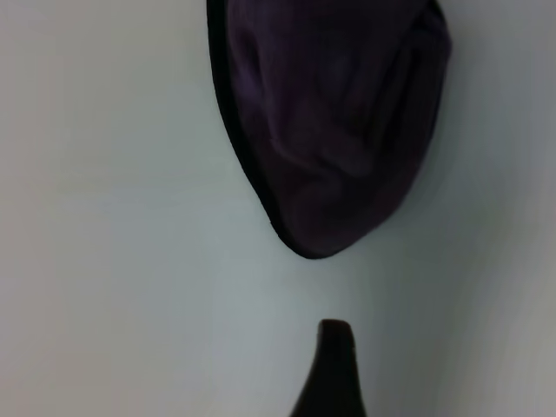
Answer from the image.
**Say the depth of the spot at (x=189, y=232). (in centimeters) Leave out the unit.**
29.3

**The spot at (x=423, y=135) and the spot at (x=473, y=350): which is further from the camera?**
spot at (x=473, y=350)

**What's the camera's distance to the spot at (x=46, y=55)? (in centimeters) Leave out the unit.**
27.6

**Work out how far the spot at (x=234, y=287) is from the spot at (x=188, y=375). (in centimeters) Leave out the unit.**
6.2

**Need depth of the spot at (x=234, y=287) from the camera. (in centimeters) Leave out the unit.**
29.9

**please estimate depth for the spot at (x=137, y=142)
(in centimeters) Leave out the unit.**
28.3

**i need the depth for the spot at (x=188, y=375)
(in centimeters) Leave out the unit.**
31.2

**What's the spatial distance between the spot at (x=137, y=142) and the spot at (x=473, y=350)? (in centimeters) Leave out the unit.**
22.0

